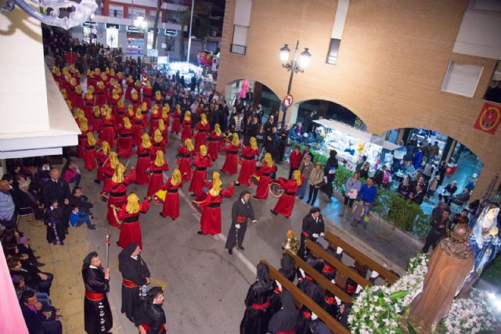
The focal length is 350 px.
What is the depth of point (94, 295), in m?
5.705
